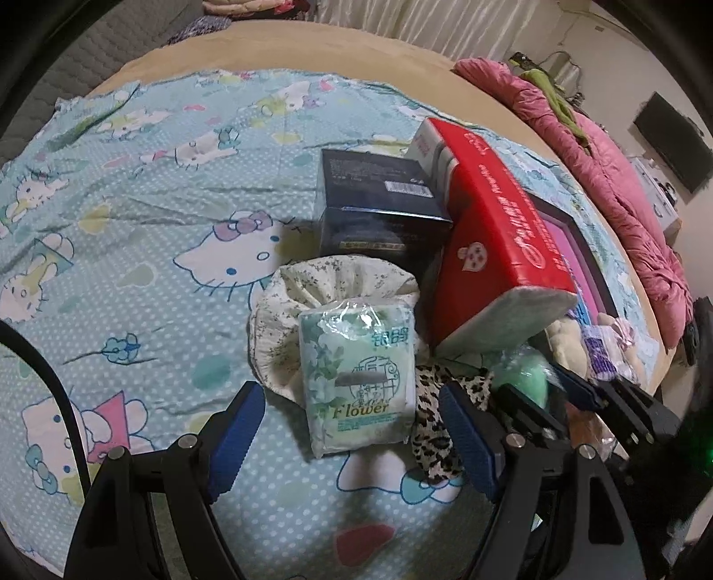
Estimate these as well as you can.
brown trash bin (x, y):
Not in view
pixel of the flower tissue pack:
column 356, row 379
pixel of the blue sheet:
column 133, row 222
